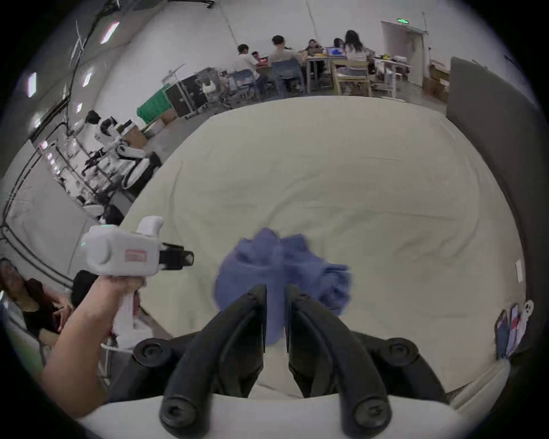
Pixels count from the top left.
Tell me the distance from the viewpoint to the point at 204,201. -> 54 cm
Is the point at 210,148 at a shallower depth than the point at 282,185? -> nope
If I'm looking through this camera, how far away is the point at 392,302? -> 24 cm
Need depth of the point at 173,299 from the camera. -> 36 cm
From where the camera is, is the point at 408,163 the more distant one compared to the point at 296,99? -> nope
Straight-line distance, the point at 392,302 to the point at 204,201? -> 61 cm
